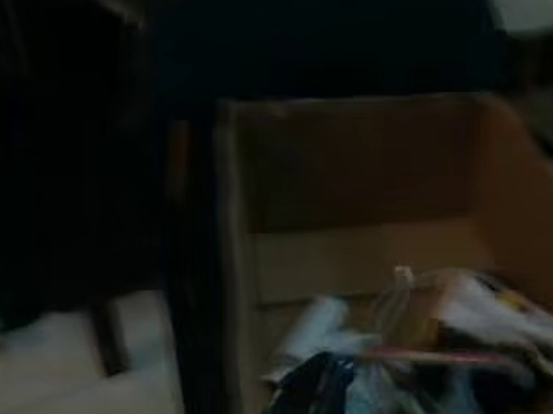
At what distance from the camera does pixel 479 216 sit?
83.6 centimetres

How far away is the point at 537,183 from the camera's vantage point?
2.259ft

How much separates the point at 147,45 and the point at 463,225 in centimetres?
41.4

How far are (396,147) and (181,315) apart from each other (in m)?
0.304

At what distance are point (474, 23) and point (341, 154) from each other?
0.215 metres

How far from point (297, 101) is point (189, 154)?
12.8cm

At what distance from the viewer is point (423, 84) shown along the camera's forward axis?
82.4 cm

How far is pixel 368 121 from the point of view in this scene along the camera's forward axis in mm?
811

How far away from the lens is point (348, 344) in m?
0.696

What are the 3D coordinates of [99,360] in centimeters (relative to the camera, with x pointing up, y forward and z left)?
(-25.7, 125.6, 29.1)

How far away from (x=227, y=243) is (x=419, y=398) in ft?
0.685

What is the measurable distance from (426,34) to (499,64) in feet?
0.314

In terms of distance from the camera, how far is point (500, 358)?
591mm

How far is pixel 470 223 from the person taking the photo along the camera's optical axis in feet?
2.831

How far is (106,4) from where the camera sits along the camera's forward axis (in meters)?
1.016

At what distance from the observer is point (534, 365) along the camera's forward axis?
0.606 m

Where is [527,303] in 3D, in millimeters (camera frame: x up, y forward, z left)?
(-91, 659, -237)

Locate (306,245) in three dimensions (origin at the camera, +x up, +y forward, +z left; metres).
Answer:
(-0.045, 0.858, -0.037)
